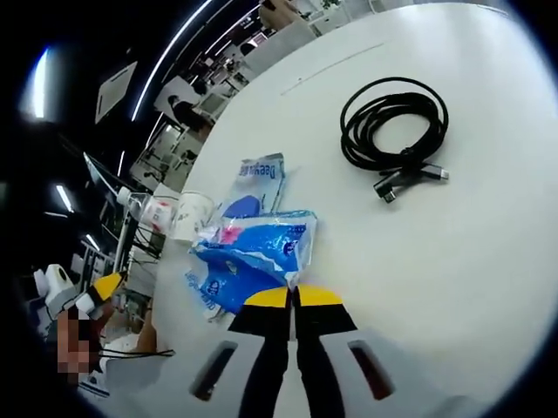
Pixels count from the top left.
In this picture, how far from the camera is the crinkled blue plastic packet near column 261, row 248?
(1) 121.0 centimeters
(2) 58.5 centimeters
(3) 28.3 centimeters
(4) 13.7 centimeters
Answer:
4
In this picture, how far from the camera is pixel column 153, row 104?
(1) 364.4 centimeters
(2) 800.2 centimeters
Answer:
1
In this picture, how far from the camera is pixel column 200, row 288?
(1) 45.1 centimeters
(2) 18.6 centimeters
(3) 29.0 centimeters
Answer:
2
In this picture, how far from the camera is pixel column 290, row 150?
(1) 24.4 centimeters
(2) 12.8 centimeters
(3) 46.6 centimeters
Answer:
1
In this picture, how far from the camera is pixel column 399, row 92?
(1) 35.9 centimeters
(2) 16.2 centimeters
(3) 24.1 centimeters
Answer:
2
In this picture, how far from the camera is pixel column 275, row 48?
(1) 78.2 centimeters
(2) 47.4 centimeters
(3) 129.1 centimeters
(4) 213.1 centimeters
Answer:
1
